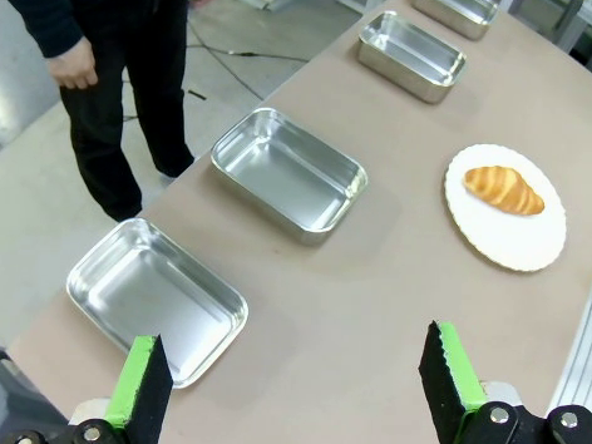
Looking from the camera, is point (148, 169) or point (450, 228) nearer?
point (450, 228)

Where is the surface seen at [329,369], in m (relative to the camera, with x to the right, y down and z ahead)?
(0.040, 0.172, 0.513)

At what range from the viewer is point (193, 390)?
476mm

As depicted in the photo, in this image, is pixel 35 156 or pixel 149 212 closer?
pixel 149 212

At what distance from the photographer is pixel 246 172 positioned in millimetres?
616

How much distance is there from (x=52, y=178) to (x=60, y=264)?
36.8cm

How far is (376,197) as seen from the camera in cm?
64.0

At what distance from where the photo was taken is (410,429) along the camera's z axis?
0.490 m

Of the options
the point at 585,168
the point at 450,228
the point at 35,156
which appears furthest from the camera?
the point at 35,156

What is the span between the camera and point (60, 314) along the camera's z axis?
0.489 metres

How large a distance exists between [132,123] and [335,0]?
1.351m

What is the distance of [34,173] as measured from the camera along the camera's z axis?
1.572 metres

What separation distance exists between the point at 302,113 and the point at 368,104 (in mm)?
115

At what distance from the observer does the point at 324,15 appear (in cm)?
223.9

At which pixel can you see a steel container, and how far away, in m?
(157, 301), 0.514 m

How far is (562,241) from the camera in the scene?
2.098 ft

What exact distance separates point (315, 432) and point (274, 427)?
1.86 inches

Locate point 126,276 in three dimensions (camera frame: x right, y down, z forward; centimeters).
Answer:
(-20.4, 6.6, 51.9)
